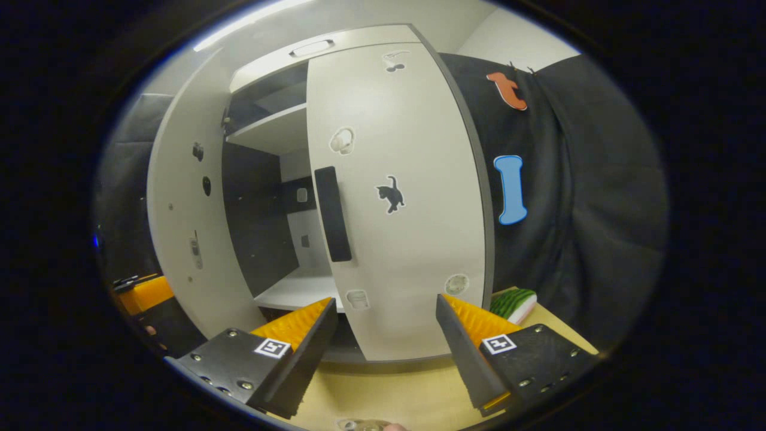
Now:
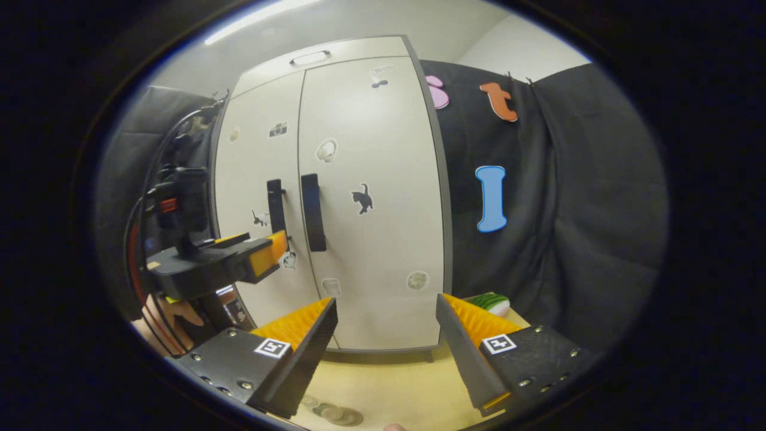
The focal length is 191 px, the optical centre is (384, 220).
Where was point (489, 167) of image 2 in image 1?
[507, 157]
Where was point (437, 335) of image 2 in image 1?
hidden
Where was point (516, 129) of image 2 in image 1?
[527, 117]
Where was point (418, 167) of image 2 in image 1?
[450, 155]
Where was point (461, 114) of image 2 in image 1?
[472, 104]
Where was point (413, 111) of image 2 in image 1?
[435, 95]
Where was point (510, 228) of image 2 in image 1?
[531, 220]
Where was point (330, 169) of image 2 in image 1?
[349, 161]
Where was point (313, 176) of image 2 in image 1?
[330, 169]
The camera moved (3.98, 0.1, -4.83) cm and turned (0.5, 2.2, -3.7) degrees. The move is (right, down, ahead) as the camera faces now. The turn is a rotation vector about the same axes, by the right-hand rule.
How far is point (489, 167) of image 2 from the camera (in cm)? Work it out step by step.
Match in image 1: (507, 157)
Lens distortion: too large to triangulate
Estimated depth ≈ 65.0 cm
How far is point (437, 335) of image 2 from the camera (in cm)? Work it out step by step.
Match in image 1: hidden, so can't triangulate
Estimated depth ≈ 36.2 cm
